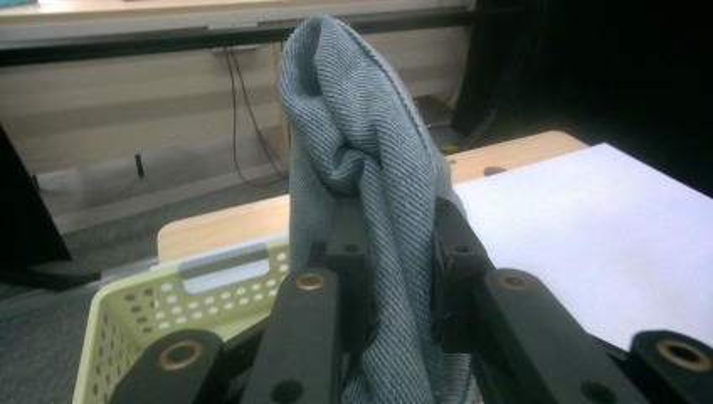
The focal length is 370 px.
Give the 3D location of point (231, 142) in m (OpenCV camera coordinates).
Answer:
(-0.640, -0.306, 1.856)

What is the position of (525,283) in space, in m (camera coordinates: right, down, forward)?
(0.033, 0.016, 0.072)

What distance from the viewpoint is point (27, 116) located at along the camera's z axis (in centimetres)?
110.6

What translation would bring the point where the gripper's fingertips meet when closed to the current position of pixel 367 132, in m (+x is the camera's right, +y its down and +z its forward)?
(-0.007, -0.025, -0.020)

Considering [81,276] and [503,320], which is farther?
[81,276]

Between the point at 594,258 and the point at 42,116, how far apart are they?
4.853ft

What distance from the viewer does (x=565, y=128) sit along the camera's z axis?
1323mm

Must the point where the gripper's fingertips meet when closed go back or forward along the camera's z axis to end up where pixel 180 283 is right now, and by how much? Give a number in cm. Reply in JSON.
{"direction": "forward", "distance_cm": 21.6}

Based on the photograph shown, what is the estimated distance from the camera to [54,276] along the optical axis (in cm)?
112.4

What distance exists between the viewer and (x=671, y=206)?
559 mm

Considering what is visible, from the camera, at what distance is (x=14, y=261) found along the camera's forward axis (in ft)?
3.544

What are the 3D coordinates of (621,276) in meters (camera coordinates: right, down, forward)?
(0.326, 0.092, 0.446)

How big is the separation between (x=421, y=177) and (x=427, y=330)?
0.037 metres

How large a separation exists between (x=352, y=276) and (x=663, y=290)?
517 mm

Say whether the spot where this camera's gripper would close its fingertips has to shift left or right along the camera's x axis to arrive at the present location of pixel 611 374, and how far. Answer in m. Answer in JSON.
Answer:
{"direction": "right", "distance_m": 0.026}

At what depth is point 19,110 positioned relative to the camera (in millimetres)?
1089

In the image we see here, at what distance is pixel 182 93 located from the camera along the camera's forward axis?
127.8 cm

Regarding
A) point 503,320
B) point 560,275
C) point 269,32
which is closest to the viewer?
point 503,320

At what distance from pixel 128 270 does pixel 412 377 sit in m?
1.396

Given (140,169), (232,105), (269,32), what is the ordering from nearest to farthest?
(269,32) < (232,105) < (140,169)

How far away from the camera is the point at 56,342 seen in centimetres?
103.2

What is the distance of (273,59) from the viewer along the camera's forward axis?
1.413 metres

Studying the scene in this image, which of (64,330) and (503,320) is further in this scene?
(64,330)

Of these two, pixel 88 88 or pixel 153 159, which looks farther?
pixel 153 159

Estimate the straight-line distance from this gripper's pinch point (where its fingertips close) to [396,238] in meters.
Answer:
0.023

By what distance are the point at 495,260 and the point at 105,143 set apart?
1.352 meters

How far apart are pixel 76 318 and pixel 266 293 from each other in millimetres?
1064
